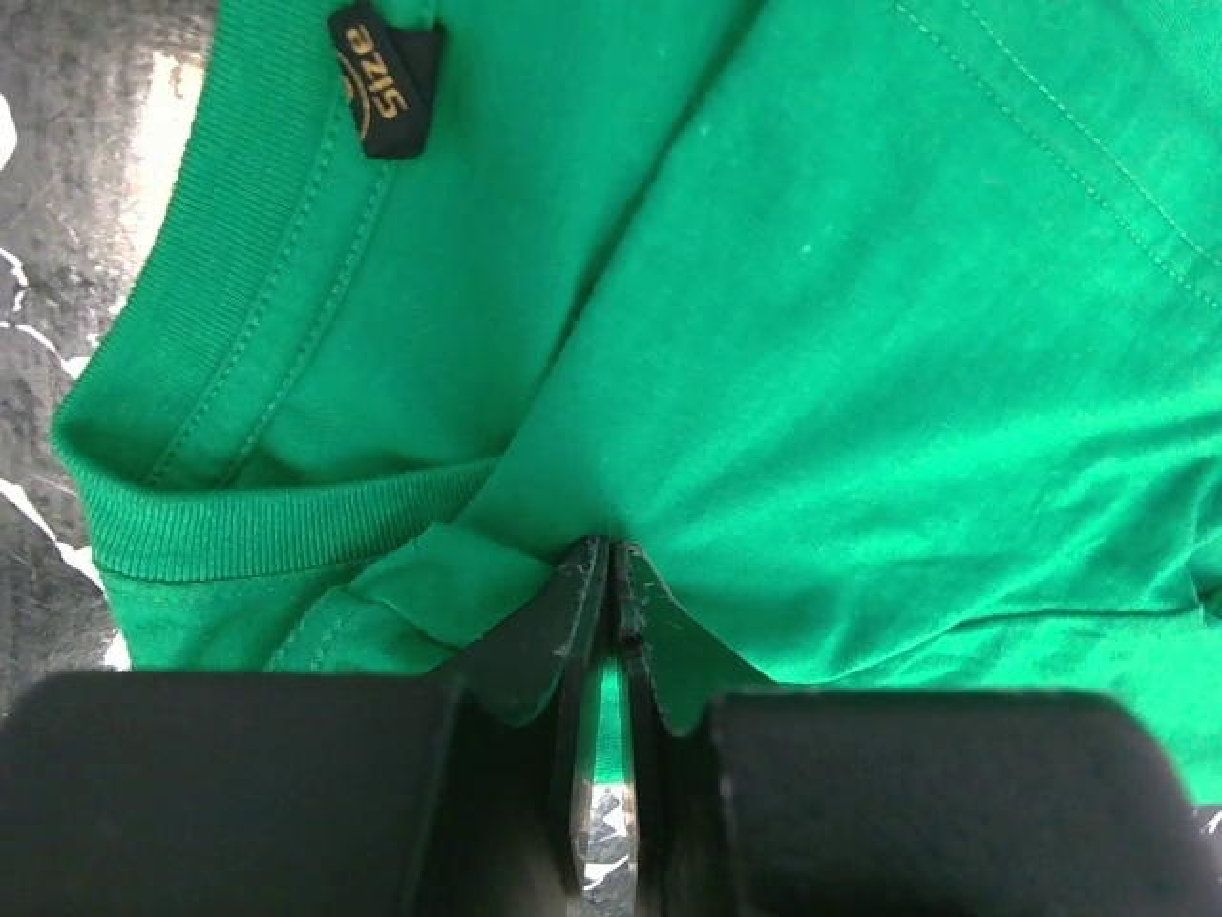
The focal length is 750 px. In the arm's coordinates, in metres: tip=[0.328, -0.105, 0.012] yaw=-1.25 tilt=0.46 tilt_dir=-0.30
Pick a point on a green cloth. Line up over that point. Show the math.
Green cloth: pixel (816, 300)
Spot straight below the gripper: (604, 562)
Error right in the image ≈ 0.039 m
Error up in the image ≈ 0.050 m
Image right, in the arm's axes = (cos(yaw), sin(yaw)) = (cos(-1.25), sin(-1.25)) = (0.315, -0.949)
Image up, in the arm's axes = (-sin(yaw), cos(yaw)) = (0.949, 0.315)
Move = error right × image right + error up × image up = 0.039 × (0.315, -0.949) + 0.050 × (0.949, 0.315) = (0.060, -0.021) m
Target = tip + move = (0.328, -0.105) + (0.060, -0.021) = (0.388, -0.126) m
Distance to move = √(0.060² + (-0.021)²) = 0.064 m
Lined up before the move (within 0.02 m)? 0.064 ≥ 0.02, so no
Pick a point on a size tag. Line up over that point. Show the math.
Size tag: pixel (388, 65)
Spot straight below the gripper: (604, 562)
Error right in the image ≈ -0.031 m
Error up in the image ≈ 0.087 m
Image right, in the arm's axes = (cos(yaw), sin(yaw)) = (cos(-1.25), sin(-1.25)) = (0.315, -0.949)
Image up, in the arm's axes = (-sin(yaw), cos(yaw)) = (0.949, 0.315)
Move = error right × image right + error up × image up = -0.031 × (0.315, -0.949) + 0.087 × (0.949, 0.315) = (0.073, 0.057) m
Target = tip + move = (0.328, -0.105) + (0.073, 0.057) = (0.401, -0.048) m
Distance to move = √(0.073² + 0.057²) = 0.093 m
Lined up before the move (within 0.02 m)? 0.093 ≥ 0.02, so no
